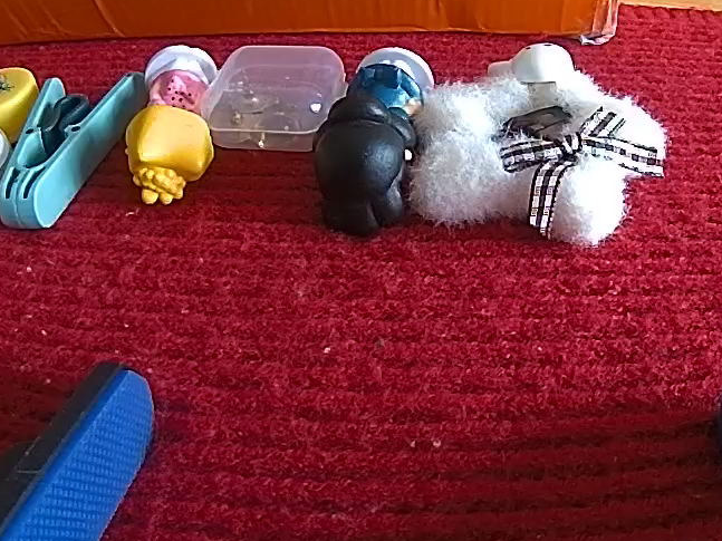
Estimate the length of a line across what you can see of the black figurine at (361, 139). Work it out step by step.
Actual span: about 2.1 cm
Edges: (319, 130), (416, 151)
Span in the image = sqrt((416 - 319)^2 + (151 - 130)^2) = 99 px
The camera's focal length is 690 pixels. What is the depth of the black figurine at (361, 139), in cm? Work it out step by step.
Distance = focal length * actual span / span in the image = 690 * 2.1 / 99 = 14.6 cm
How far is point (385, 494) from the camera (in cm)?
9.9
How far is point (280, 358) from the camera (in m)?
0.12
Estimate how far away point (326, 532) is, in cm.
9.3
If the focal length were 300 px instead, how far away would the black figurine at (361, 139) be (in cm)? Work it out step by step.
Distance = focal length * actual span / span in the image = 300 * 2.1 / 99 = 6.4 cm
